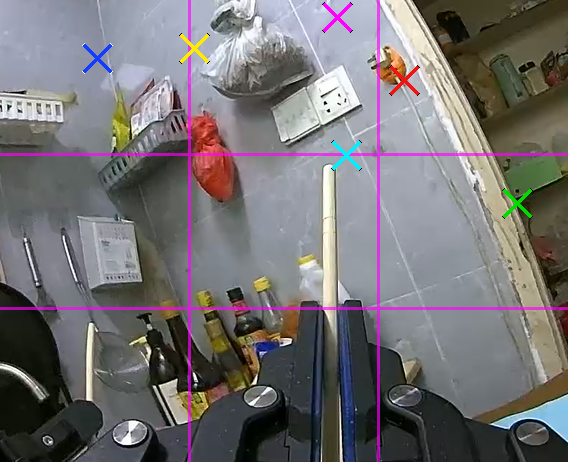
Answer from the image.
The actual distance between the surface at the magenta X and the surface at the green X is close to 1.367 meters.
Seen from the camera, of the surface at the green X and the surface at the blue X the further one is the surface at the green X.
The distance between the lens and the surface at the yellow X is 0.911 meters.
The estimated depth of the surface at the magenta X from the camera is 0.717 meters.
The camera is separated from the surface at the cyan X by 0.743 meters.
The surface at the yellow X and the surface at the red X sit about 0.517 meters from each other.
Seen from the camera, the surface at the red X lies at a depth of 0.670 meters.
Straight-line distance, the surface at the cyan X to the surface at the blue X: 0.834 meters.
